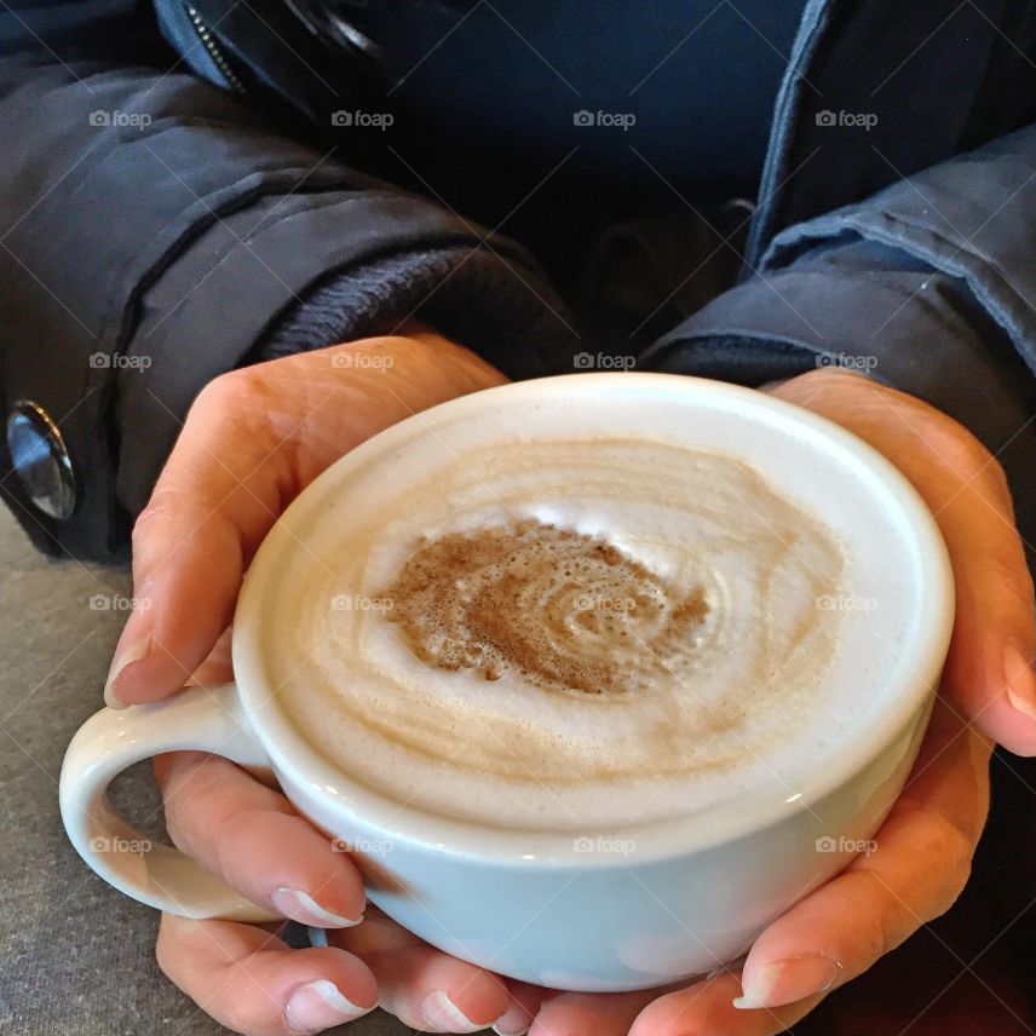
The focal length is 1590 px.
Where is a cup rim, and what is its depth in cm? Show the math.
Location: (652, 832)
Opposite edges: (251, 720), (953, 599)
Span in pixels = √((953 - 251)² + (720 - 599)²) = 712 px
Real span ≈ 11.0 cm
Depth = focal length · real span / span in pixels = 1590 · 11.0 / 712 = 24.6 cm
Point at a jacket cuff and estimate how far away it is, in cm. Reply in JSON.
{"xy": [905, 357], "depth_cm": 33.5}
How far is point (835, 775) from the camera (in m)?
0.236
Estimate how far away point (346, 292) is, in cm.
35.5
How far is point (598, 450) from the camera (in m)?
0.307
